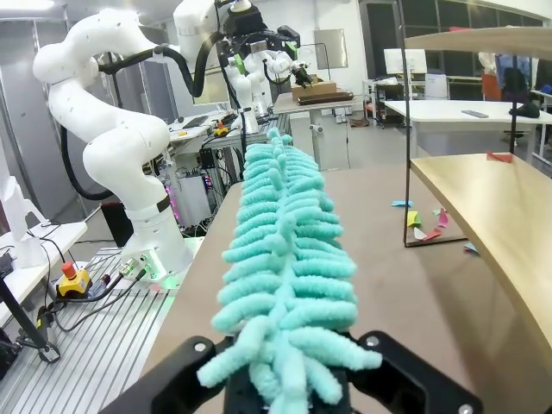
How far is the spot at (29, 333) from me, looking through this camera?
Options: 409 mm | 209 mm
409 mm
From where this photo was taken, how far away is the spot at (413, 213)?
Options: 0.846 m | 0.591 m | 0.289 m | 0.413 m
0.591 m
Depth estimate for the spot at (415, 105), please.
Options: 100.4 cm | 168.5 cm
168.5 cm
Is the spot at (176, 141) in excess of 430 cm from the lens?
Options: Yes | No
No
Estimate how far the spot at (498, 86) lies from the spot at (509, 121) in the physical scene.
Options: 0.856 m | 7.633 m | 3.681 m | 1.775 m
3.681 m
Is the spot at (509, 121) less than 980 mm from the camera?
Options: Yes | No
No
